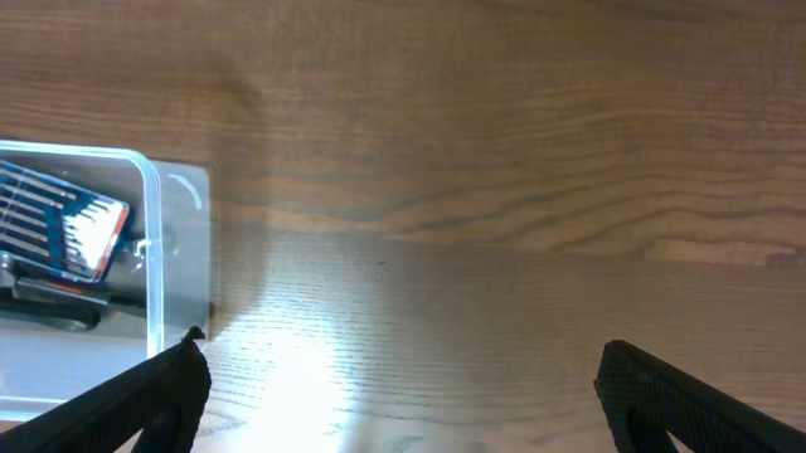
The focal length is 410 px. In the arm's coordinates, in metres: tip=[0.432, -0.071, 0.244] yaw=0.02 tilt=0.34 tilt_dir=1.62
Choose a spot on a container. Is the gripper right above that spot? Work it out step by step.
Container: pixel (57, 363)
Spot straight below the gripper: (404, 239)
Gap right in the picture ≈ -0.322 m
Gap up in the picture ≈ -0.118 m
Picture right, in the arm's axes = (cos(yaw), sin(yaw)) = (cos(0.02), sin(0.02)) = (1.000, 0.020)
Picture up, in the arm's axes = (-sin(yaw), cos(yaw)) = (-0.020, 1.000)
Move = gap right × picture right + gap up × picture up = -0.322 × (1.000, 0.020) + (-0.118) × (-0.020, 1.000) = (-0.320, -0.124) m
New position = tip + move = (0.432, -0.071) + (-0.320, -0.124) = (0.112, -0.195) m
Distance to move = √((-0.320)² + (-0.124)²) = 0.343 m
Lined up (within 0.02 m)? 0.343 ≥ 0.02, so no
